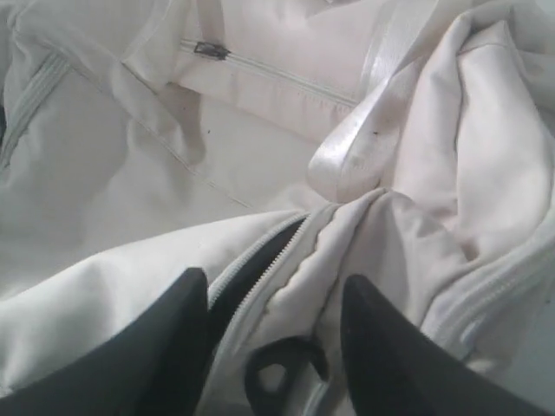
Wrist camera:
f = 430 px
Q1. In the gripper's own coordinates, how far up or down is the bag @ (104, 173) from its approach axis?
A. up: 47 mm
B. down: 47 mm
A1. B. down: 47 mm

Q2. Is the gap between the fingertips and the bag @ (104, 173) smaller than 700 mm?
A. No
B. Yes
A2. B. Yes

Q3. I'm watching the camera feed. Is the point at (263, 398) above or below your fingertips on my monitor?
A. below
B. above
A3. A. below

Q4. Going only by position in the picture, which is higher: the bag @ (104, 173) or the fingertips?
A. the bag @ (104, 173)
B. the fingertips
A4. A. the bag @ (104, 173)

